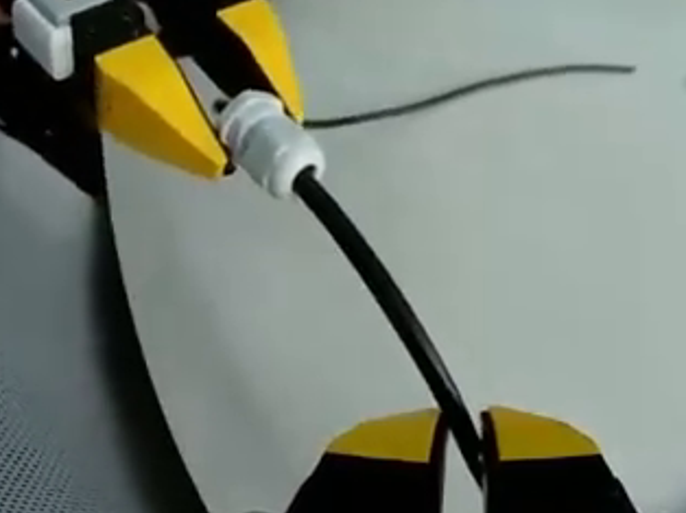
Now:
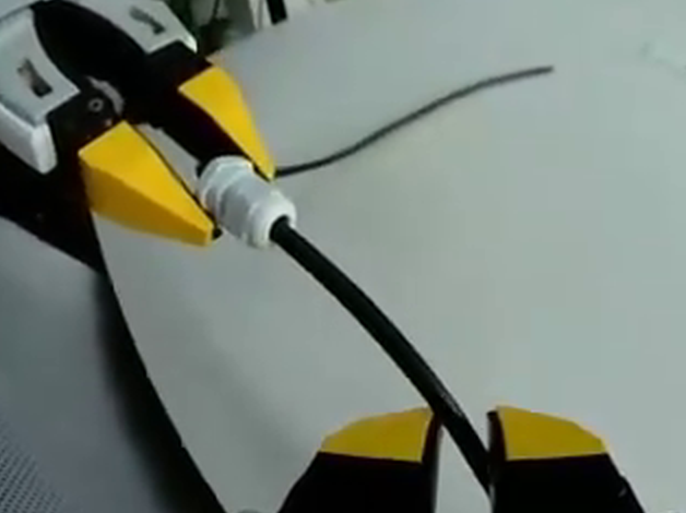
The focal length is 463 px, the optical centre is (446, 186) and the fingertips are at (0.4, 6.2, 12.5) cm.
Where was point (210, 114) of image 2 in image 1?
[246, 44]
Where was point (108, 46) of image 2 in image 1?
out of view
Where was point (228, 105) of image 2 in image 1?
[266, 39]
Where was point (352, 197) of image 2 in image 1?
[379, 164]
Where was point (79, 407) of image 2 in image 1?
[55, 343]
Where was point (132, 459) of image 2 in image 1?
[102, 405]
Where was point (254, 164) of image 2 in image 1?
[284, 104]
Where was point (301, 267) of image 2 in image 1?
[320, 223]
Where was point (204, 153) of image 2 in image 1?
[233, 88]
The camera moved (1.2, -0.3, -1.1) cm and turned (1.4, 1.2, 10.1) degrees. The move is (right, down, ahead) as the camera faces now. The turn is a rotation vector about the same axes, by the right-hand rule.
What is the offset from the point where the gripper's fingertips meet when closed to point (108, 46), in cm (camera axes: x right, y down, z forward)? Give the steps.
In image 1: out of view, so can't triangulate
Estimated depth ≈ 14.4 cm
Right of the camera ≈ -13.7 cm
Down from the camera ≈ -5.7 cm
From the fingertips = (right, down, depth) - fingertips = (-13.7, -5.7, 14.4) - (0.4, 6.2, 12.5) = (-14.1, -11.9, 1.9) cm
Would closing now pinch that exact spot? no
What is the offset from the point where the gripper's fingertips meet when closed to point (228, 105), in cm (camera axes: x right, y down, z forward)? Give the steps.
In image 1: (266, 39)
Lens distortion: too large to triangulate
Estimated depth ≈ 14.9 cm
Right of the camera ≈ -7.7 cm
Down from the camera ≈ -2.9 cm
From the fingertips = (right, down, depth) - fingertips = (-7.7, -2.9, 14.9) - (0.4, 6.2, 12.5) = (-8.1, -9.1, 2.4) cm
Would closing now pinch that exact spot? no
